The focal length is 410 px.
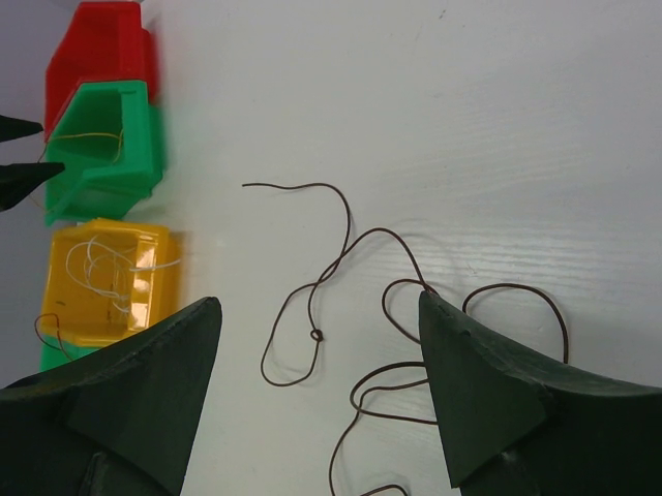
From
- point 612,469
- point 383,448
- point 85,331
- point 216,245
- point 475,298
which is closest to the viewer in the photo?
point 612,469

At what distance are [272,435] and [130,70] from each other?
1.386ft

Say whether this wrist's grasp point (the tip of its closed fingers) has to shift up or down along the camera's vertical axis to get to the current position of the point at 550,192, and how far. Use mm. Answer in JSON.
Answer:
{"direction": "up", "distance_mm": 47}

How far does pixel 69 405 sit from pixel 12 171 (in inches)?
19.02

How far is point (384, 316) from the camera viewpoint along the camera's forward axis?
0.25 meters

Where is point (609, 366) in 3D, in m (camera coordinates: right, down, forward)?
(0.118, 0.049, 0.173)

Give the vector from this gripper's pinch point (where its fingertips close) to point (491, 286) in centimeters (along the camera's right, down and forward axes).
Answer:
(8.7, -0.1, 6.1)

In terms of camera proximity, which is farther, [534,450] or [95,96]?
[95,96]

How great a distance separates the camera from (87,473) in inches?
2.74

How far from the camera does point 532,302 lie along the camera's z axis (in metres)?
0.20

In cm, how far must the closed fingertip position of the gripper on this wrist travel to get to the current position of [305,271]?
15.6

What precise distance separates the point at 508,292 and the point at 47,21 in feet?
2.59

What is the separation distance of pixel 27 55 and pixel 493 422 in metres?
0.81

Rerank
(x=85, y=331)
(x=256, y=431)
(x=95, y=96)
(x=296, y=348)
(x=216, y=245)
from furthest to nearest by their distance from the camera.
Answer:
(x=95, y=96)
(x=85, y=331)
(x=216, y=245)
(x=256, y=431)
(x=296, y=348)

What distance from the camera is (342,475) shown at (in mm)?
263

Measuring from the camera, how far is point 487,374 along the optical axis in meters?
0.08

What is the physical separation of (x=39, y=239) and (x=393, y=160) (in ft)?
2.10

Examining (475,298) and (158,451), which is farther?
(475,298)

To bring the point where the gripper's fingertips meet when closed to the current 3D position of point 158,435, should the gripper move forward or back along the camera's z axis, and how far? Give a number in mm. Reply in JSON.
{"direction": "back", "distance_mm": 53}

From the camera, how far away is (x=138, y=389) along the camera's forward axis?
8.6 cm

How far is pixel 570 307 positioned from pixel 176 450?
171mm

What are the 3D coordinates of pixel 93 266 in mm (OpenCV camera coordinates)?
(-289, 18, 489)

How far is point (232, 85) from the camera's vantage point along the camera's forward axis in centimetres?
39.8

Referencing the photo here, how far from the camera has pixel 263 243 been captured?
1.118ft

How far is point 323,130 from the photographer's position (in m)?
0.31

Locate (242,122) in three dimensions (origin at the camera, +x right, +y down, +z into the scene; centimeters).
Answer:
(-8.4, -12.0, 37.9)
